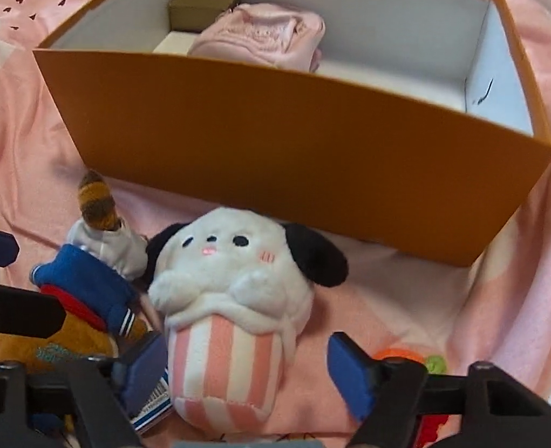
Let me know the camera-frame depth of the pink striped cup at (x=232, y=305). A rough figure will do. Close to 7 in.
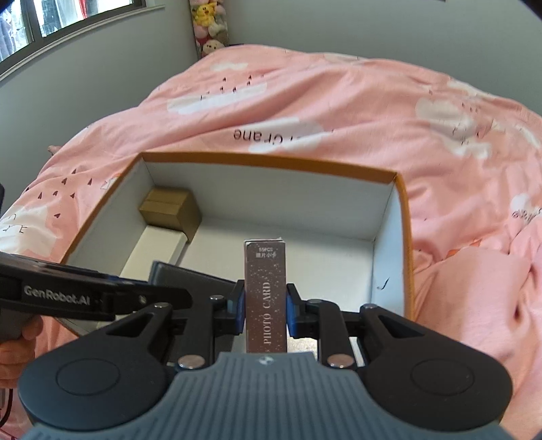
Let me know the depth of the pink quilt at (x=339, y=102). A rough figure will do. Close to 15 in.
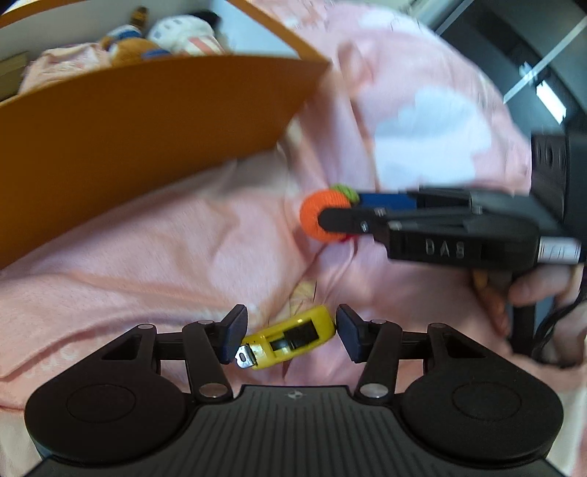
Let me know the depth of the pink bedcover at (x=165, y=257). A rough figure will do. Close to 7 in.
